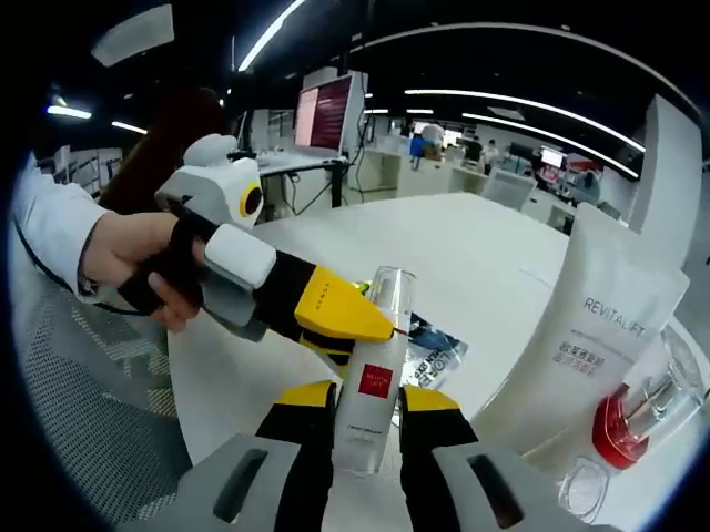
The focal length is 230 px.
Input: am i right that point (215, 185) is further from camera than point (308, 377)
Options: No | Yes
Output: No
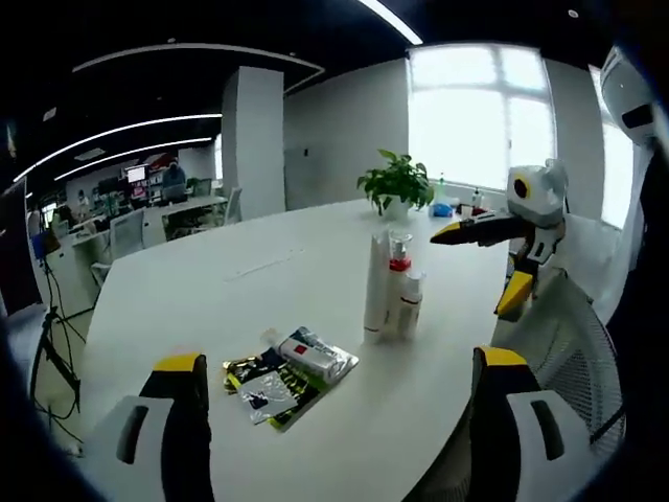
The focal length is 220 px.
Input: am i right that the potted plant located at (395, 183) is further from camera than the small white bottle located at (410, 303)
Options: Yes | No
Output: Yes
